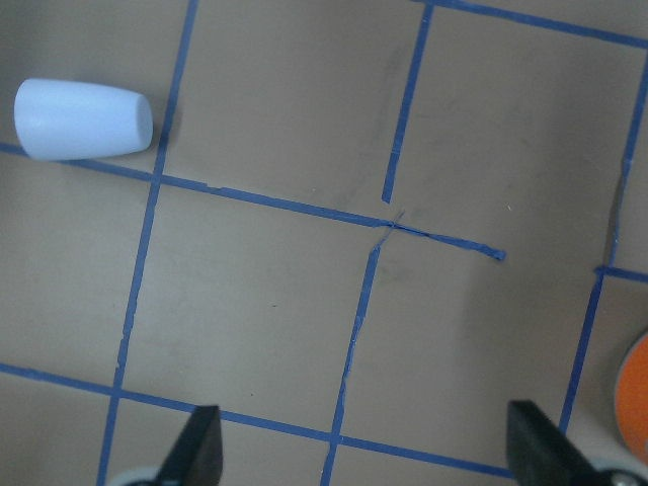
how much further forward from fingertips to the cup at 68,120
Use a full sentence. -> Only counting the approach direction, the cup at 68,120 is forward of the fingertip plane by 29.0cm.
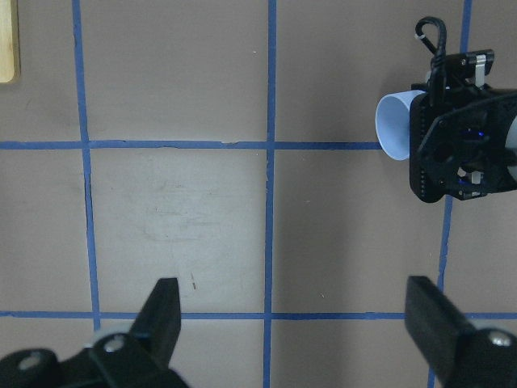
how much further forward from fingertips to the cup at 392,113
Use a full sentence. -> Only counting the approach direction, the cup at 392,113 is forward of the fingertip plane by 32.1cm.
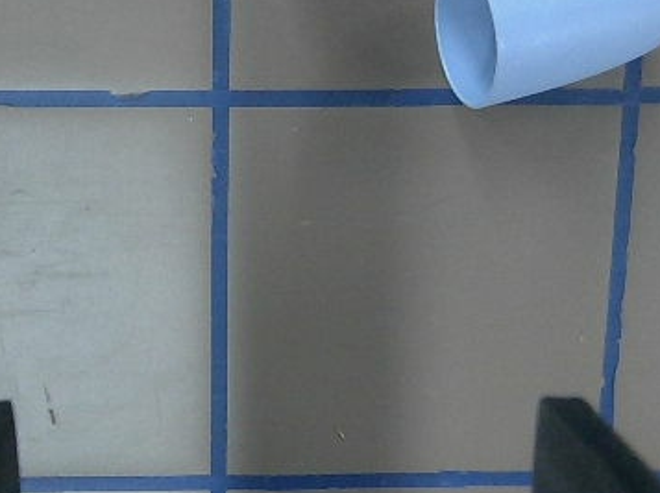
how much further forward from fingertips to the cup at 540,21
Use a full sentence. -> Only counting the approach direction, the cup at 540,21 is forward of the fingertip plane by 29.1cm.
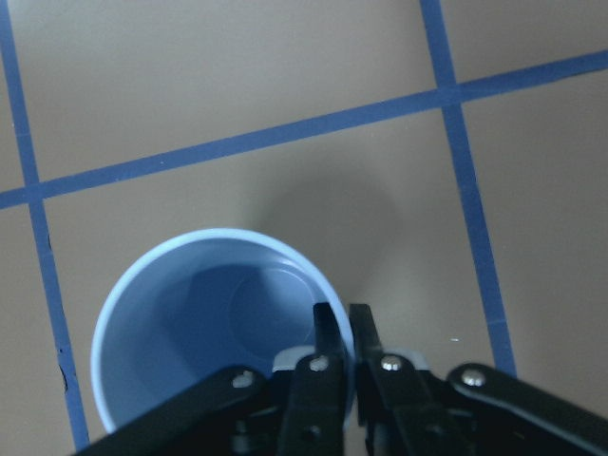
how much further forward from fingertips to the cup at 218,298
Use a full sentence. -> Only counting the approach direction, the cup at 218,298 is forward of the fingertip plane by 5.1cm.
